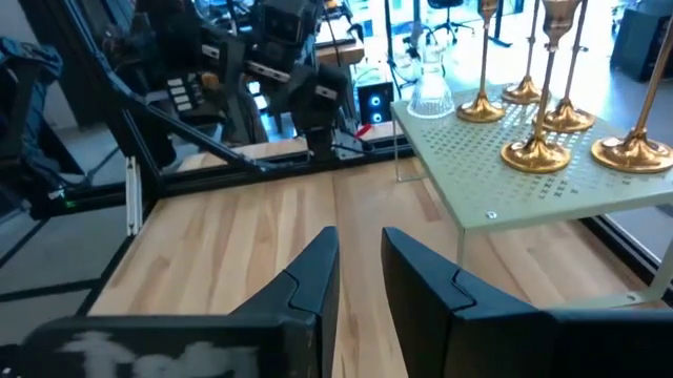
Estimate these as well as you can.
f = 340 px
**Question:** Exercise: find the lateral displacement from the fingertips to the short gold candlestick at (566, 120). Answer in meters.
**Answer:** 0.266 meters to the right

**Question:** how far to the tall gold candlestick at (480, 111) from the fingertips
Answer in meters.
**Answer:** 0.426 meters

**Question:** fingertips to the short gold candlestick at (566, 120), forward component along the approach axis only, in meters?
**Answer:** 0.313 meters

